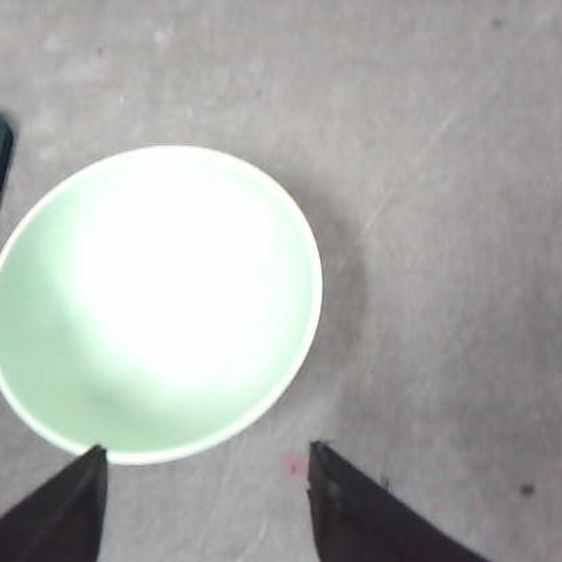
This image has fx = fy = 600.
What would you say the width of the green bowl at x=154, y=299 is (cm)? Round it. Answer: 14
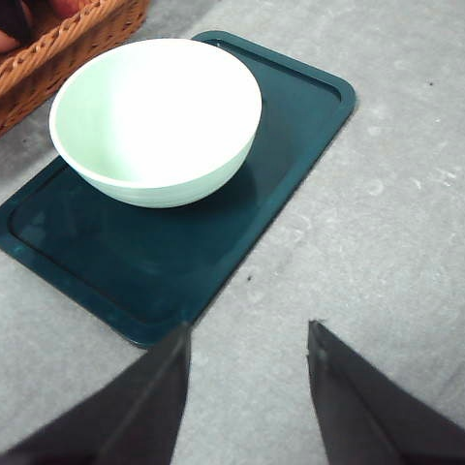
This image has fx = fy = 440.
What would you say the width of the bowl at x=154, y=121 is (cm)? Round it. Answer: 13
